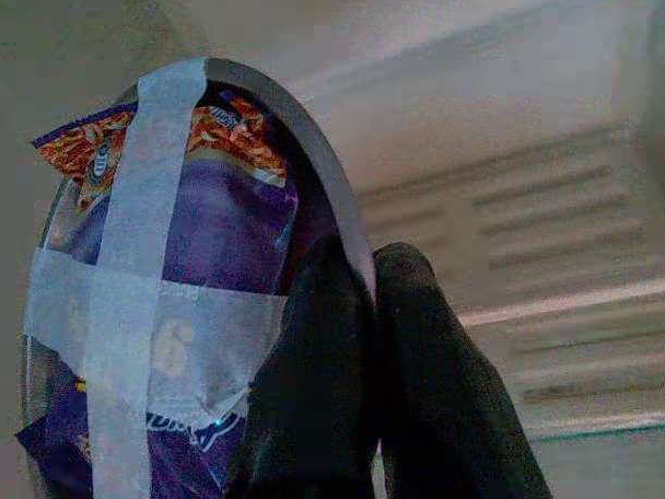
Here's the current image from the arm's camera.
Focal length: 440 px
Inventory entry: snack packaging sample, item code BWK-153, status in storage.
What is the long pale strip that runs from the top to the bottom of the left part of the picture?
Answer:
A strip of white tape
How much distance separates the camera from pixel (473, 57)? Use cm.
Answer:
Roughly 30.1cm
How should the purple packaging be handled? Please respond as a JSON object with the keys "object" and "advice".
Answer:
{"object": "purple packaging", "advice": "Apply gentle pressure and avoid crushing or tearing the thin wrapper."}
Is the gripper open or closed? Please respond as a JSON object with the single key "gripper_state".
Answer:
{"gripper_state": "closed"}
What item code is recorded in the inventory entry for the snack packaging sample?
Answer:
The recorded item code is BWK-153.
